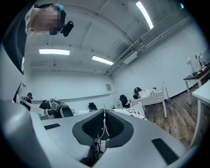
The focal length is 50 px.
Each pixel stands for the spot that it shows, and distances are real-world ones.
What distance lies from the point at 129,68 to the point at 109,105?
2881 millimetres

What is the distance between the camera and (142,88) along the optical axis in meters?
2.50

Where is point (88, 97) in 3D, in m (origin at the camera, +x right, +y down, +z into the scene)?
(-0.979, 0.702, 2.708)

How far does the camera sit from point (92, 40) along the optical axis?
5.590ft

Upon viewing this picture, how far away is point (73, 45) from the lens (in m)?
1.58

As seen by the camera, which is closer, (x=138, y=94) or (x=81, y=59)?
(x=138, y=94)

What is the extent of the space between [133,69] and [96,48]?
8.383 feet

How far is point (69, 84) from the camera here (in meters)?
2.31

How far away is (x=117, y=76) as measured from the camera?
3954mm

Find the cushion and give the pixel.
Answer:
(133, 111)

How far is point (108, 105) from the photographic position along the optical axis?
3.24 m

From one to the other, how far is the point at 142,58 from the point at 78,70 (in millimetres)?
3969

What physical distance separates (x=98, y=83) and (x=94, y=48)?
2.14 meters

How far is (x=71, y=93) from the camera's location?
220.0 cm

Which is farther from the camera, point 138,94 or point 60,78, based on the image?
point 60,78

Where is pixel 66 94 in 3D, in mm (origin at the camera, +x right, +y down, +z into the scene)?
(-1933, 429, 2065)

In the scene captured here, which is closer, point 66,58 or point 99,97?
point 66,58

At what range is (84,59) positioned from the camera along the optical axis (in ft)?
7.90
